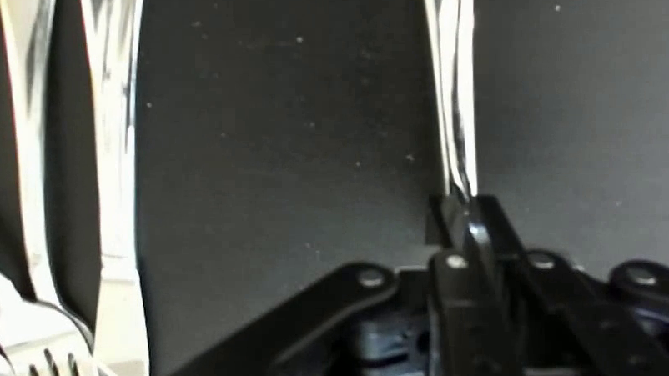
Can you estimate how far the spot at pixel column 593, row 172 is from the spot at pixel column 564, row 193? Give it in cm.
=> About 1.0 cm.
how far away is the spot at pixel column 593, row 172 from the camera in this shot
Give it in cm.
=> About 17.8 cm.
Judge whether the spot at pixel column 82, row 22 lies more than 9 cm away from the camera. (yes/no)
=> Yes.
